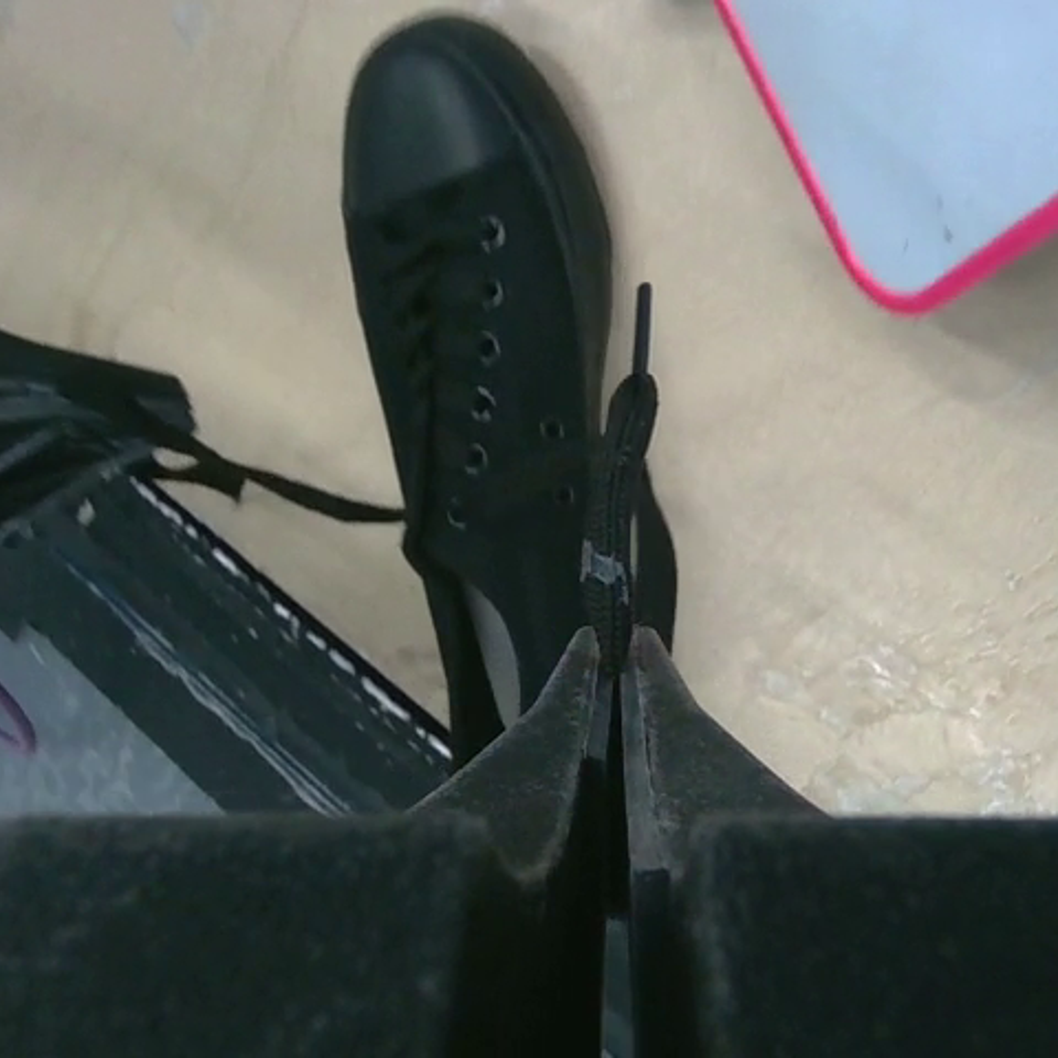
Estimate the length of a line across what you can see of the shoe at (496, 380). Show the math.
True span ~ 7.4 cm
Edges: (382, 402), (603, 360)
Apparent span = sqrt((603 - 382)**2 + (402 - 360)**2) = 225 px
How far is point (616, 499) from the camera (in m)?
0.143
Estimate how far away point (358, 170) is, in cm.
29.4
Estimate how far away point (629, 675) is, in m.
0.119
